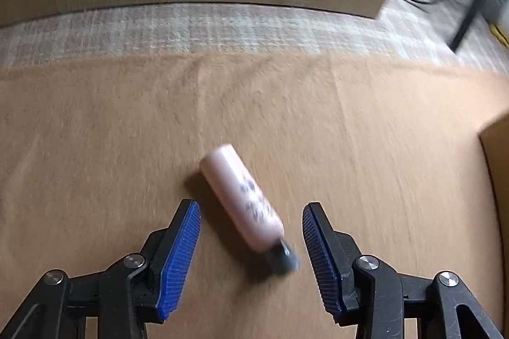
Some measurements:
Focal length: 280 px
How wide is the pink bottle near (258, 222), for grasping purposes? Approximately 1.9 cm
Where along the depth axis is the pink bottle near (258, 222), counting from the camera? Approximately 12.6 cm
